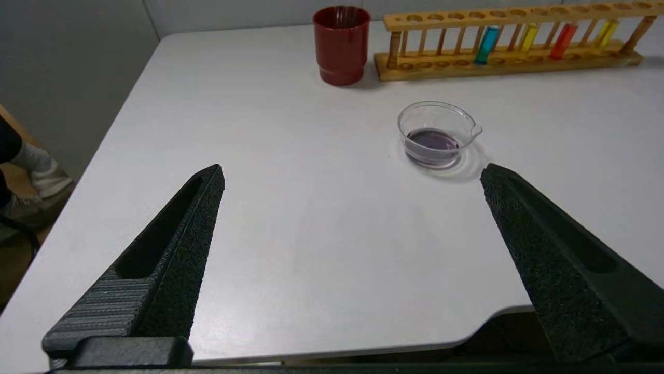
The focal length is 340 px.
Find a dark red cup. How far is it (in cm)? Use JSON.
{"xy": [342, 37], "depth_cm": 44.9}
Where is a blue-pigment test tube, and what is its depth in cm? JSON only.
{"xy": [492, 30], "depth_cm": 47.5}
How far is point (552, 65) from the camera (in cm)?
50.9
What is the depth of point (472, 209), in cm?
35.2
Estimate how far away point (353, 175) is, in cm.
39.0
